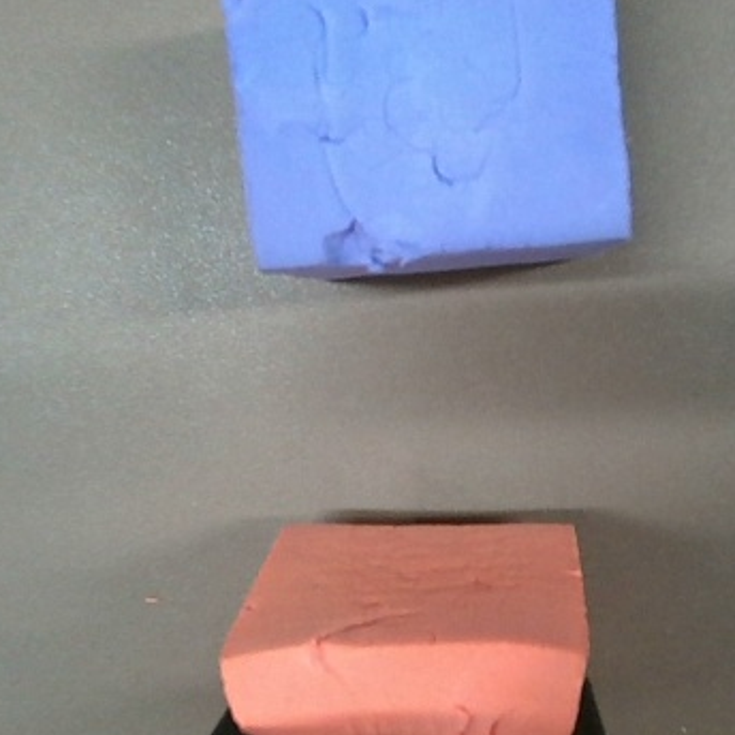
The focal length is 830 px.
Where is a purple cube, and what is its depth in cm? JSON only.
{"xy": [421, 95], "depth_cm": 13.0}
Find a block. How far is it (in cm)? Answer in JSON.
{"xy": [409, 631], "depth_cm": 13.5}
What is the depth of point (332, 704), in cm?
13.2
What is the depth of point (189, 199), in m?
0.190
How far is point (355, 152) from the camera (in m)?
0.131
